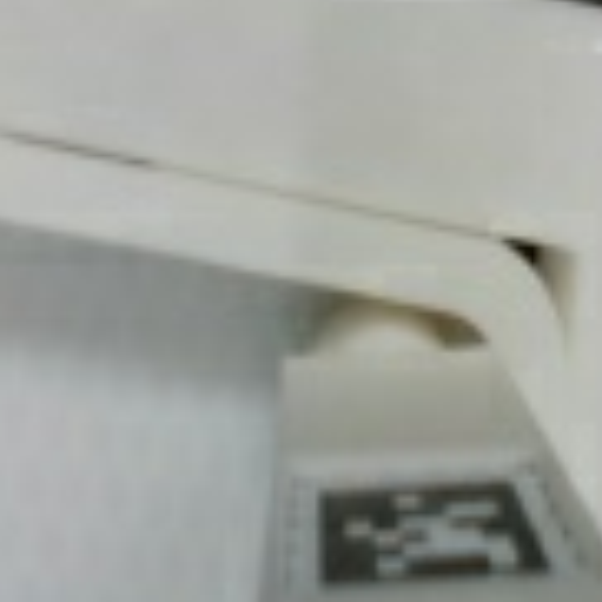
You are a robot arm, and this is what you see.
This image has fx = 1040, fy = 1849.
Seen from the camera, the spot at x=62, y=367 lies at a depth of 7.1 inches.
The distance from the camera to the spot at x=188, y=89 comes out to 6.0 inches.
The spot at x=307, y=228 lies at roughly 6.1 inches from the camera.
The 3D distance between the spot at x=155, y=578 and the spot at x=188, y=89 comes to 2.1 inches.
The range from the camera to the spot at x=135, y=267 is 7.1 inches.
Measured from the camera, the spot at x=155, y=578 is 7.2 inches away.
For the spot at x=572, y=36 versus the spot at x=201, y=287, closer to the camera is the spot at x=572, y=36.
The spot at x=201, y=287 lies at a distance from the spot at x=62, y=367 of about 1.0 inches.
